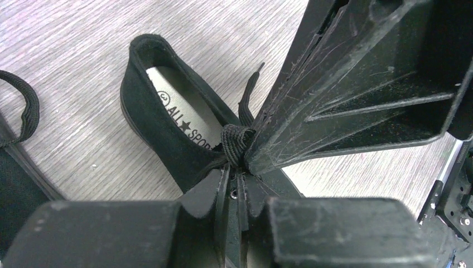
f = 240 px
(1) To find the shoe at (28, 191) in the image after spotting the knot at (237, 134), should I look right or left?
Options: right | left
Solution: left
(2) In a left-right flipped copy of this picture, which side would the shoe at (28, 191) be on relative to the knot at (237, 134), left or right?
Options: right | left
Solution: right
